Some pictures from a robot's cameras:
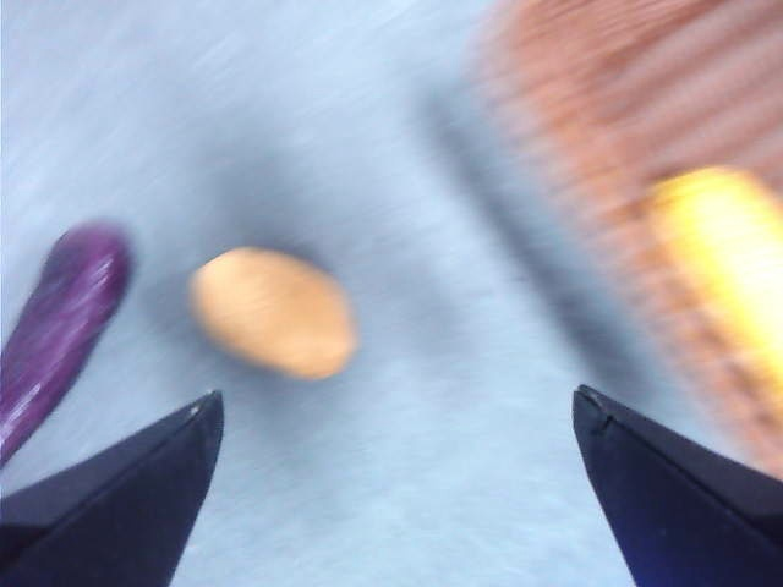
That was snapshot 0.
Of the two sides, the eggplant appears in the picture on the left.
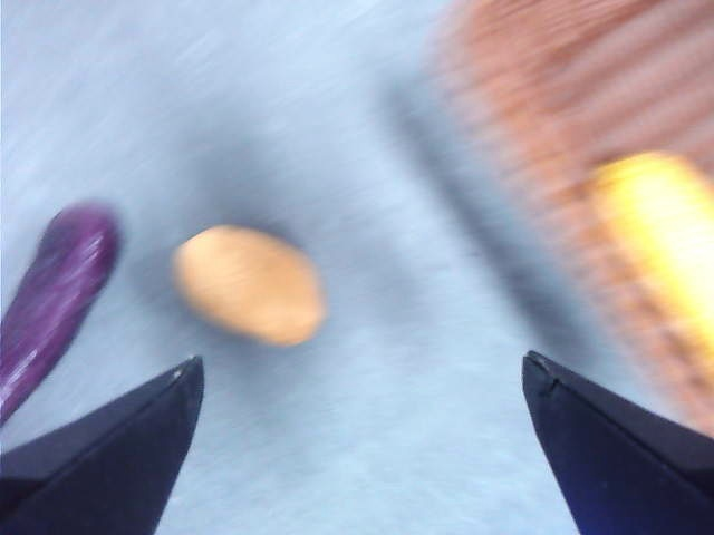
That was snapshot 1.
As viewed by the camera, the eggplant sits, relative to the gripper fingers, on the left.
